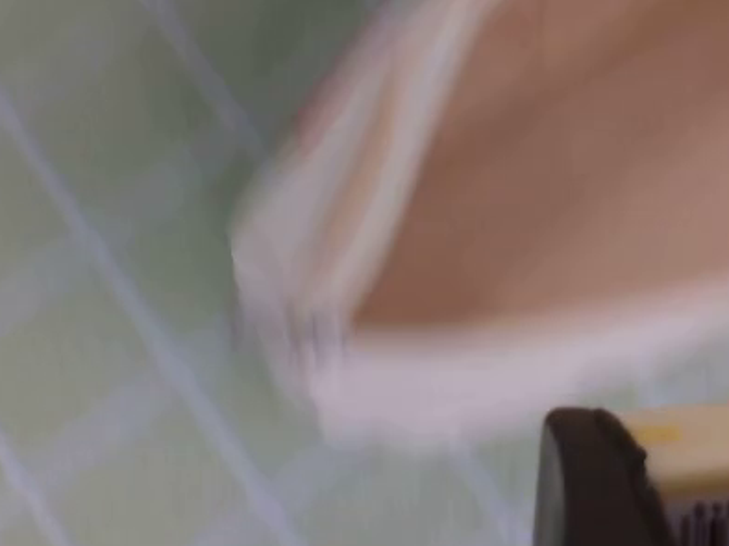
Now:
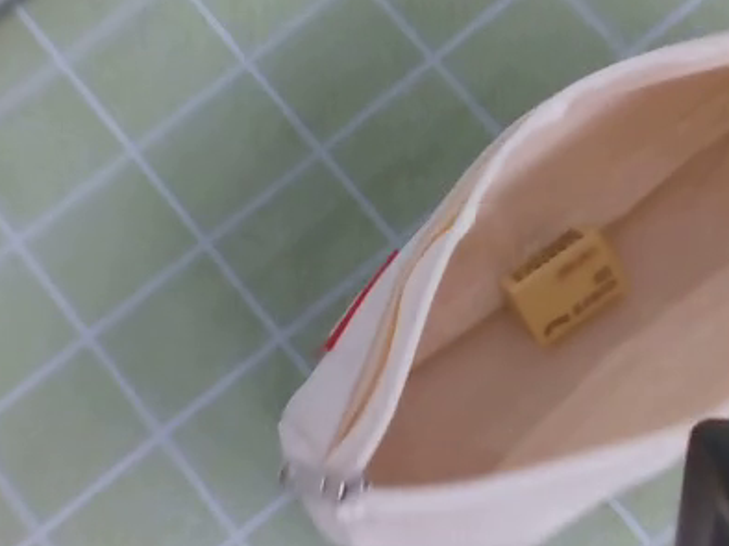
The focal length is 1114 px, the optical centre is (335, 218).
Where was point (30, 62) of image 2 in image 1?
out of view
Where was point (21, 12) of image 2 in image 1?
out of view
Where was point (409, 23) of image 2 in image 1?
out of view
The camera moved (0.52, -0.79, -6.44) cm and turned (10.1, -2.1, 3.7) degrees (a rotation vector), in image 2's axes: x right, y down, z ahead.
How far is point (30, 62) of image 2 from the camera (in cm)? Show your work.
In image 1: out of view, so can't triangulate
Estimated depth ≈ 40.0 cm
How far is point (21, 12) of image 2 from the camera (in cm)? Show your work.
In image 1: out of view, so can't triangulate
Estimated depth ≈ 40.8 cm
